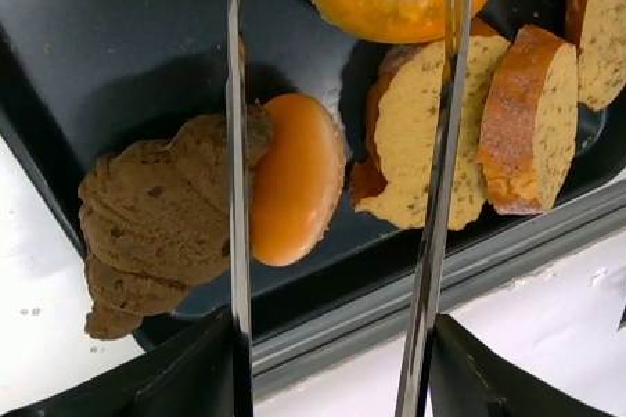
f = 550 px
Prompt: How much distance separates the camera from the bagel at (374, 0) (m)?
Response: The bagel at (374, 0) is at a depth of 0.225 meters.

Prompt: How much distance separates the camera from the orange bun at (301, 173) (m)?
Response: The orange bun at (301, 173) is at a depth of 0.240 meters.

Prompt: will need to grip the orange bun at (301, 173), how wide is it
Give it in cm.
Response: Side to side, the width of the orange bun at (301, 173) is about 3.9 centimeters.

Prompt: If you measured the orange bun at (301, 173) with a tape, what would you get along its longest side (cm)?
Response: End to end, the orange bun at (301, 173) spans about 7.8 centimeters.

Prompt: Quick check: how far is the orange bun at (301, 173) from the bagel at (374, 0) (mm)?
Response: Going straight from the orange bun at (301, 173) to the bagel at (374, 0) covers 78 millimeters.

